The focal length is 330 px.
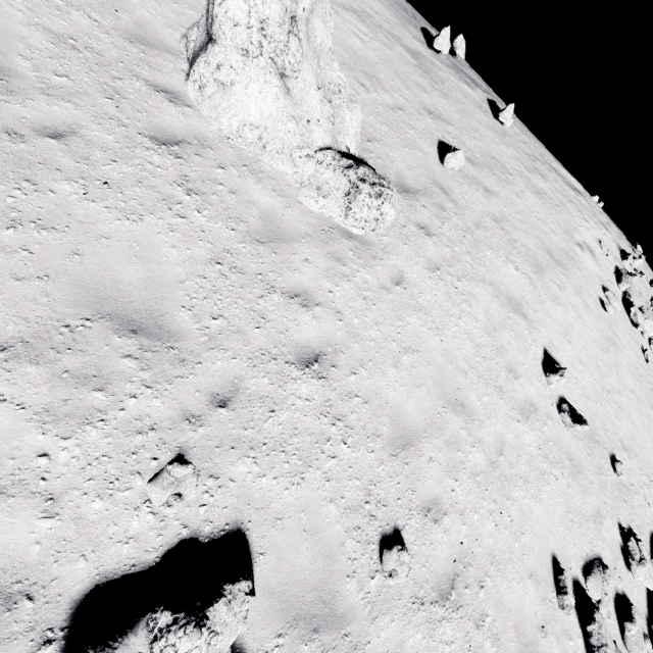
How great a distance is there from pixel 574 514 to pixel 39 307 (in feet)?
35.2

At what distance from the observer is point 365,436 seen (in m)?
5.16

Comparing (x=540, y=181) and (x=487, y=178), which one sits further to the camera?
(x=540, y=181)

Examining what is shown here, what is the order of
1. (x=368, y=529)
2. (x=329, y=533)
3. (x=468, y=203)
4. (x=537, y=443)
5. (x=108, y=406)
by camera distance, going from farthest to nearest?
(x=468, y=203), (x=537, y=443), (x=368, y=529), (x=329, y=533), (x=108, y=406)

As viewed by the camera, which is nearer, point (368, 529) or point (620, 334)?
point (368, 529)

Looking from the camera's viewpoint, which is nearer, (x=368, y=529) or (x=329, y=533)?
(x=329, y=533)

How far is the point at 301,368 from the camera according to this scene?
495 cm

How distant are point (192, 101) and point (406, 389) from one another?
21.0 ft

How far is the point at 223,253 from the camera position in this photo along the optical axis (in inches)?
195

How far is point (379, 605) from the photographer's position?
14.4ft

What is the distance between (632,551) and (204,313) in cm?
1159

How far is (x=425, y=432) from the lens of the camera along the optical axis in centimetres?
590

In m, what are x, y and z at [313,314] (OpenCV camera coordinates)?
(-0.21, -0.20, 5.46)

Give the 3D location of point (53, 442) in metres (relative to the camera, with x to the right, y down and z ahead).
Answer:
(-2.66, 1.13, 3.19)

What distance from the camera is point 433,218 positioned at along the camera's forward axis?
27.8ft

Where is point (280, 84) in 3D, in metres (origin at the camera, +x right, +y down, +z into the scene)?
(-0.80, -4.18, 5.64)

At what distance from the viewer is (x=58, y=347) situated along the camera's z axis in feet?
11.4

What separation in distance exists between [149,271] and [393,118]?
8.25 meters

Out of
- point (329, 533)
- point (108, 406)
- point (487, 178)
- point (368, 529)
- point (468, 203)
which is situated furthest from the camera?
point (487, 178)

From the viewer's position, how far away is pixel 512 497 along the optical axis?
660cm

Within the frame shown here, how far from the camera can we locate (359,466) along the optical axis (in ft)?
16.1

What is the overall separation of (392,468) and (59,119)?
6927mm

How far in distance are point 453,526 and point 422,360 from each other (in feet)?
9.46
